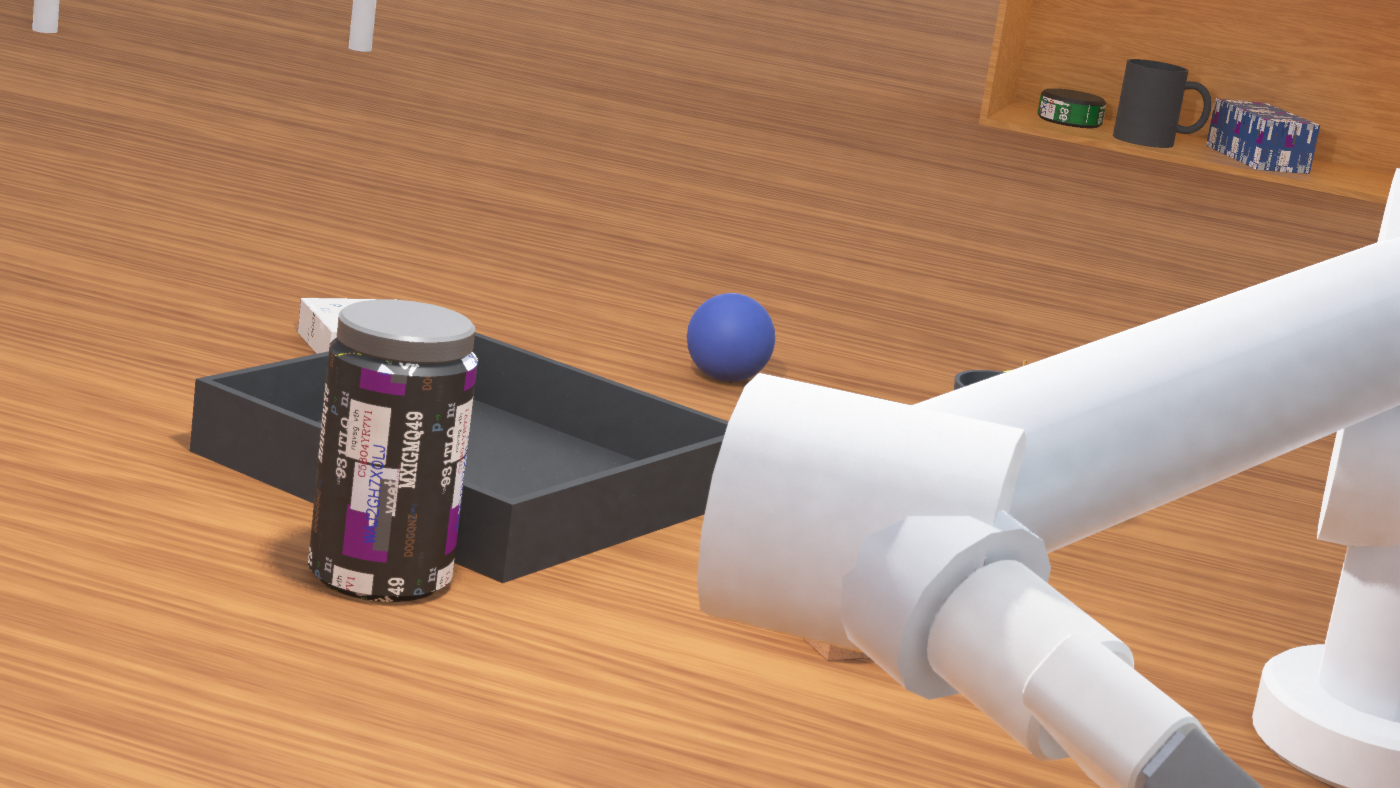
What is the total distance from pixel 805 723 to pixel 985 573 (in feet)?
1.080

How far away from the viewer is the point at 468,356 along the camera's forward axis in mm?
1321

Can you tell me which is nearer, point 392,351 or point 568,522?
point 392,351

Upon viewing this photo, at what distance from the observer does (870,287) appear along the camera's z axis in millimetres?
2173

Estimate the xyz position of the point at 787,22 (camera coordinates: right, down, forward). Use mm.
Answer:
(134, -567, 3708)

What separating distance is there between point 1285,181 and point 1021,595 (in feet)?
7.017

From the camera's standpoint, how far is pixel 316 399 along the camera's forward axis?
1.592 m

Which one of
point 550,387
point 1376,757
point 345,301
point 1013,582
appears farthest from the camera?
point 345,301

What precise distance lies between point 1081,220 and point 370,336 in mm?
1431

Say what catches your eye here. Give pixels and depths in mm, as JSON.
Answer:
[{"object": "jar", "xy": [393, 450], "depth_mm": 1300}]

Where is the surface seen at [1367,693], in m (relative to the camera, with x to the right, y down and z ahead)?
(0.352, 0.158, 1.281)

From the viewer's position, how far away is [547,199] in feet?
7.642

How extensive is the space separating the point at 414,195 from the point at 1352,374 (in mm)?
1265

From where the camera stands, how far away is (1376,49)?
3.060 m

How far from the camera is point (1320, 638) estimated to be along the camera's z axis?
148.1 centimetres

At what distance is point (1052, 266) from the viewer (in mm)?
2356

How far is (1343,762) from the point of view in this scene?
126.4cm

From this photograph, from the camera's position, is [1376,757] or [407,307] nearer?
[1376,757]
